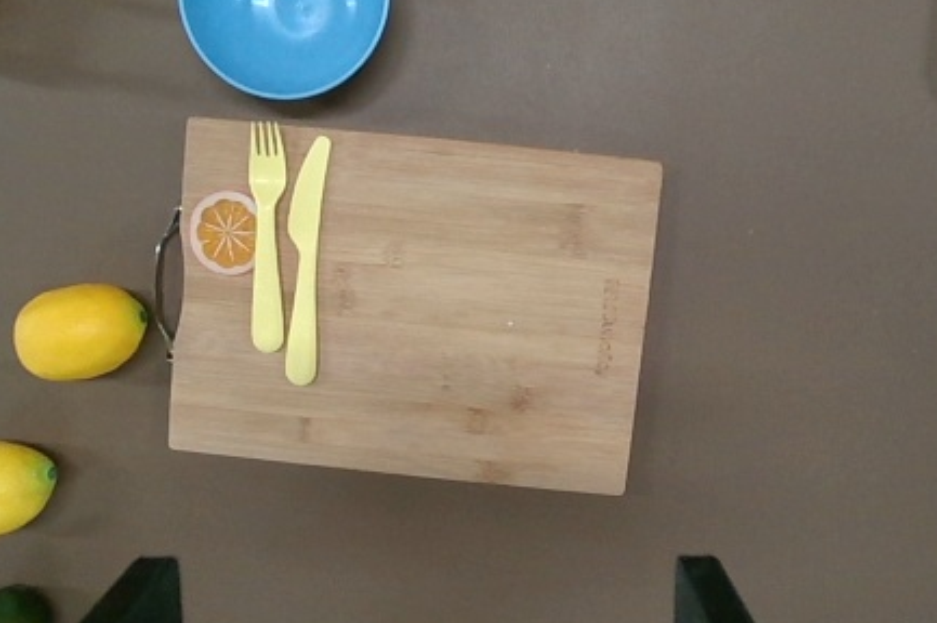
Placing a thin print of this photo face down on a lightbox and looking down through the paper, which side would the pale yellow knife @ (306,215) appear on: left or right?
right
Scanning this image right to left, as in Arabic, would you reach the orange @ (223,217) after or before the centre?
after
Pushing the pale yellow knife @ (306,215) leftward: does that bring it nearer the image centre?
no
